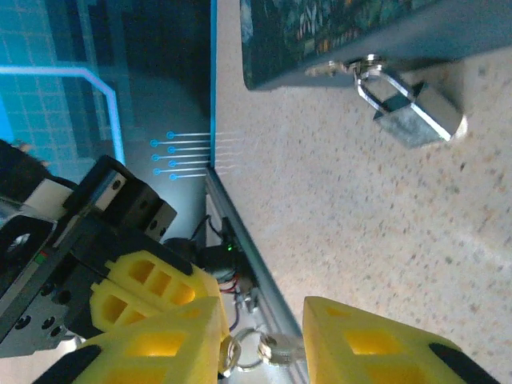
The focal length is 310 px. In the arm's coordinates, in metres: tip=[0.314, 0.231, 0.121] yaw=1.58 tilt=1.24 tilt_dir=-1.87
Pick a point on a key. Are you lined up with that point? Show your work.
Key: at (280, 350)
Where the gripper would land if it went straight down: right of the image
Offset right in the image: about -0.028 m
Offset up in the image: about -0.037 m
Image right, in the arm's axes = (cos(yaw), sin(yaw)) = (cos(1.58), sin(1.58)) = (-0.009, 1.000)
Image up, in the arm's axes = (-sin(yaw), cos(yaw)) = (-1.000, -0.009)
Move = offset right * image right + offset up * image up = -0.028 * (-0.009, 1.000) + (-0.037) * (-1.000, -0.009) = (0.037, -0.028) m
Target = tip + move = (0.314, 0.231) + (0.037, -0.028) = (0.351, 0.203) m
Length of the move = sqrt(0.037^2 + (-0.028)^2) = 0.046 m
Lined up (within 0.02 m)? 0.046 >= 0.02, so no
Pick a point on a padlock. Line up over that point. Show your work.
Padlock: at (418, 116)
Where the gripper would land if it went straight down: right of the image
Offset right in the image: about -0.030 m
Offset up in the image: about 0.061 m
Image right, in the arm's axes = (cos(yaw), sin(yaw)) = (cos(1.58), sin(1.58)) = (-0.009, 1.000)
Image up, in the arm's axes = (-sin(yaw), cos(yaw)) = (-1.000, -0.009)
Move = offset right * image right + offset up * image up = -0.030 * (-0.009, 1.000) + 0.061 * (-1.000, -0.009) = (-0.061, -0.031) m
Target = tip + move = (0.314, 0.231) + (-0.061, -0.031) = (0.253, 0.200) m
Length of the move = sqrt((-0.061)^2 + (-0.031)^2) = 0.068 m
Lined up to begin with (within 0.02 m)? 0.068 >= 0.02, so no
